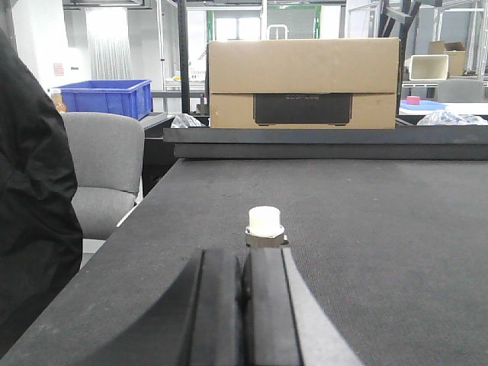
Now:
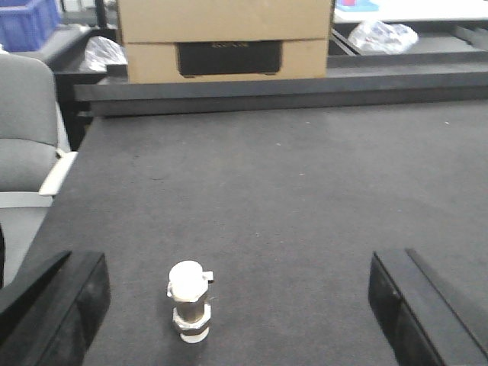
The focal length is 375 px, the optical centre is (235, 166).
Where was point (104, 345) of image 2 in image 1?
hidden
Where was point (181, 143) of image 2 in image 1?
[253, 176]
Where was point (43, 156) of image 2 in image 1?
[123, 204]
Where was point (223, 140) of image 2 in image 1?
[294, 175]
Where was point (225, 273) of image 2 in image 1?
[298, 258]
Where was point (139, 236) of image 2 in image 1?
[213, 229]
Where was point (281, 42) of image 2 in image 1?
[351, 95]
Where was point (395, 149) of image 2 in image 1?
[477, 188]
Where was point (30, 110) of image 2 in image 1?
[120, 161]
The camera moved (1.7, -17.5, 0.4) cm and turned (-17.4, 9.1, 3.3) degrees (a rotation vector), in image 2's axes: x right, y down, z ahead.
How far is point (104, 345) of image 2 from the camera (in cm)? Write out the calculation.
Same point in image 1: hidden, so can't triangulate
Depth by eye: about 41.1 cm
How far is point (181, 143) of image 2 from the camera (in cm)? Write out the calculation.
Same point in image 1: (253, 176)
Lens distortion: small
Without the rotation = (253, 176) rotated by (17.4, -9.1, -3.3) degrees = (189, 60)
Parallax in y = 60 - 143 = -83 px
Pixels from centre = 60 - 166 = -106 px
Depth = (focal length * move down - pixels from centre * move ahead) / parallax = (375 * (-17.5) - (-106) * 0.4) / (-83) = (-6562.5 - (-42.4)) / (-83) = -6520.1 / (-83) = 78.6 cm
